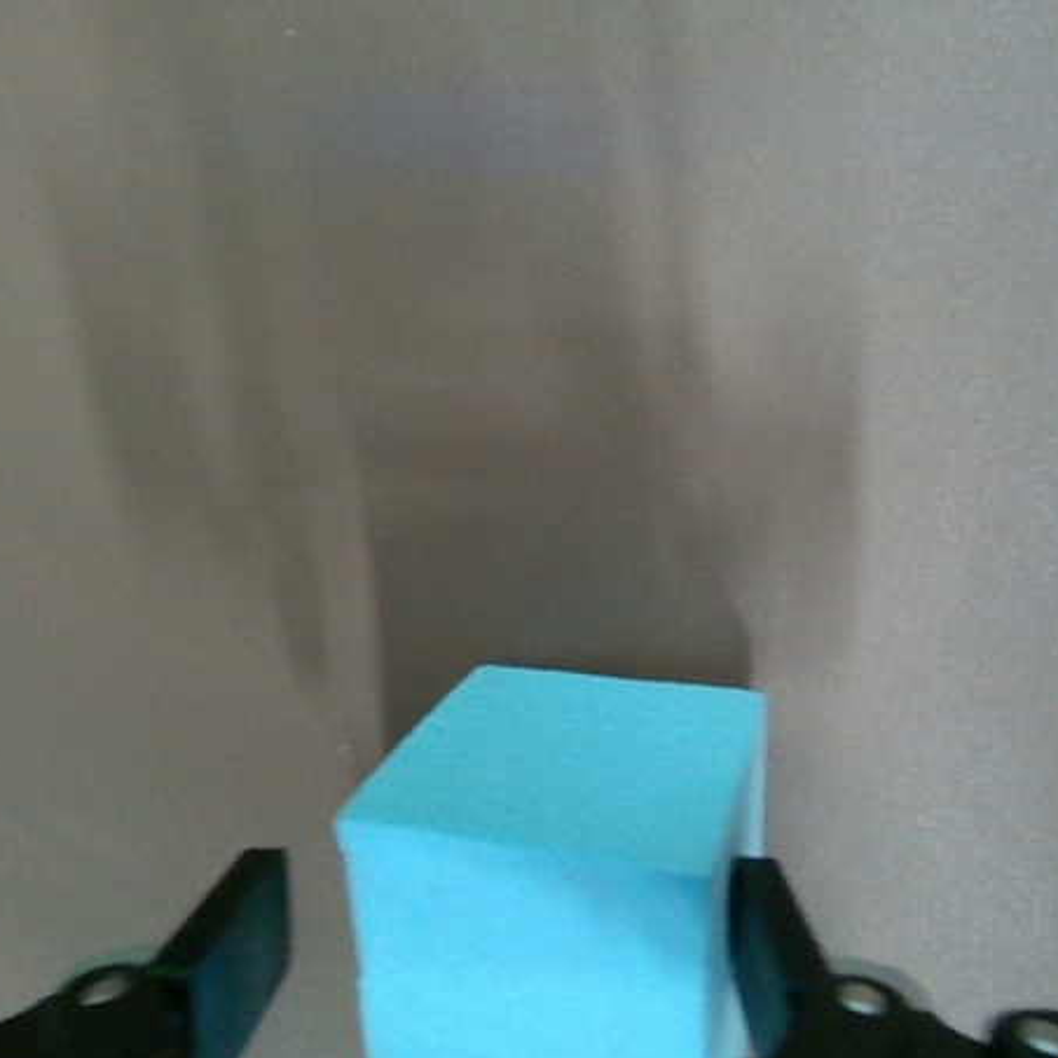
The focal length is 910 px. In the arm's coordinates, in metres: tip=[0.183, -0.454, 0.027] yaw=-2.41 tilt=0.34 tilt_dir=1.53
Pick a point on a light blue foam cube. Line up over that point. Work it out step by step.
Light blue foam cube: at (548, 902)
Going straight down, the gripper lands at: (512, 914)
Gap right in the picture ≈ 0.014 m
Gap up in the picture ≈ 0.024 m
Picture right, in the arm's axes = (cos(yaw), sin(yaw)) = (cos(-2.41), sin(-2.41)) = (-0.744, -0.668)
Picture up, in the arm's axes = (-sin(yaw), cos(yaw)) = (0.668, -0.744)
Move = gap right × picture right + gap up × picture up = 0.014 × (-0.744, -0.668) + 0.024 × (0.668, -0.744) = (0.006, -0.027) m
New position = tip + move = (0.183, -0.454) + (0.006, -0.027) = (0.189, -0.481) m
Distance to move = √(0.006² + (-0.027)²) = 0.028 m
Already lined up (within 0.02 m)? 0.028 ≥ 0.02, so no
